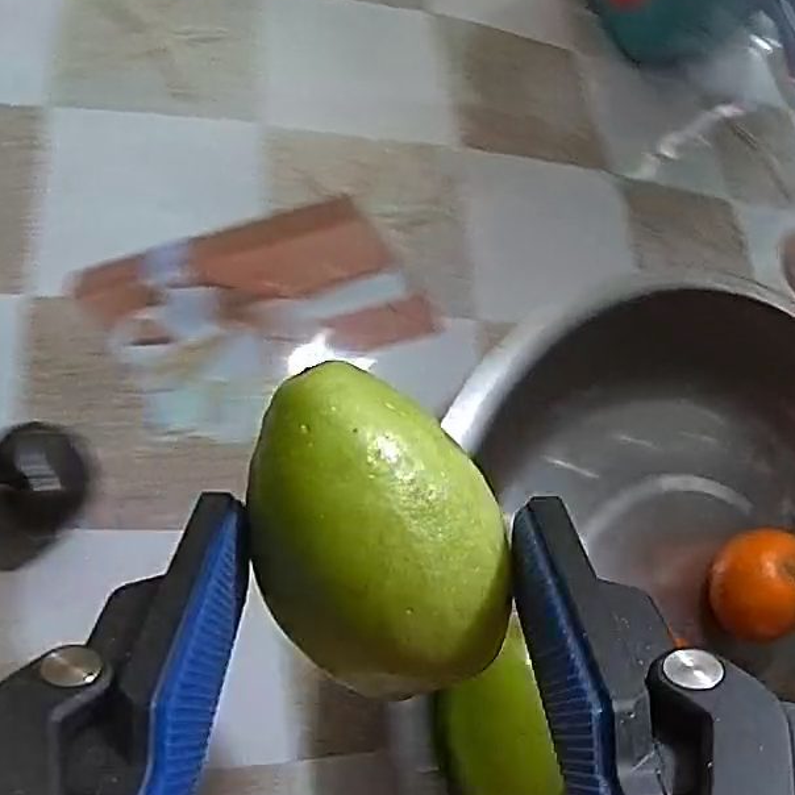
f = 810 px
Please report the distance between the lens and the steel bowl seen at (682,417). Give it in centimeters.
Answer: 26.0 centimeters
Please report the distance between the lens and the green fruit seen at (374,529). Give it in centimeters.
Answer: 10.5 centimeters
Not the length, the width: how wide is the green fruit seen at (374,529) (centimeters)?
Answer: 3.6 centimeters
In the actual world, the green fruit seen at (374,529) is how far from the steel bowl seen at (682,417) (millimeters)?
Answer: 188 millimeters
